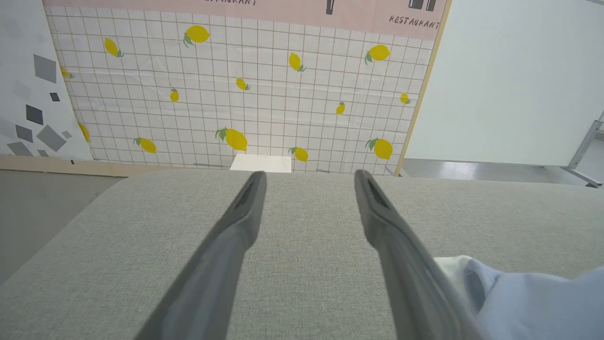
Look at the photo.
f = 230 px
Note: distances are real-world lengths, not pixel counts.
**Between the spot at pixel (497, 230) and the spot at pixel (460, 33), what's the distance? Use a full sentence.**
From the spot at pixel (497, 230) to the spot at pixel (460, 33) it is 94.2 cm.

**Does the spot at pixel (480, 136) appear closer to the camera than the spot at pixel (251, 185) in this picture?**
No

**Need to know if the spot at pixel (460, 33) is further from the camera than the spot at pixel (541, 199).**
Yes

